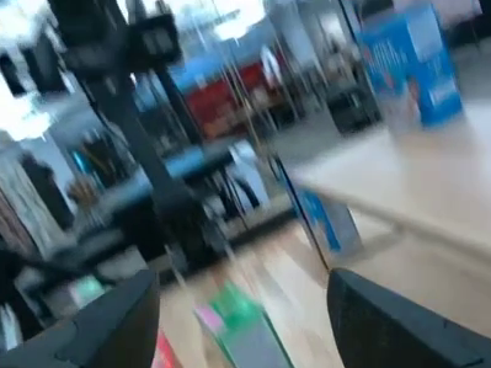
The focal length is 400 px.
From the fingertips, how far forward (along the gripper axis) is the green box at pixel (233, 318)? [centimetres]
Looks like 16.8 cm.
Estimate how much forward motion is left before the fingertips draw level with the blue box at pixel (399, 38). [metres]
Around 0.350 m to go.
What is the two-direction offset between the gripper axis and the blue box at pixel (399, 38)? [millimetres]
It's 186 mm right and 87 mm up in the gripper's frame.
